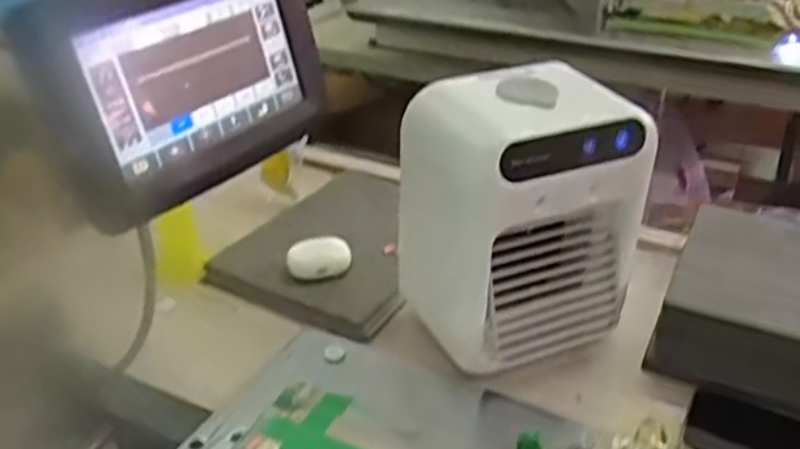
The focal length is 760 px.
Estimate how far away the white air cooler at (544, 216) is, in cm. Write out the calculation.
Edges: (524, 64), (524, 364)
Real size ≈ 23.4 cm
Size in pixels = 364 - 64 = 300 px
Distance from the camera = focal length × real size / size in pixels = 760 × 23.4 / 300 = 59.3 cm
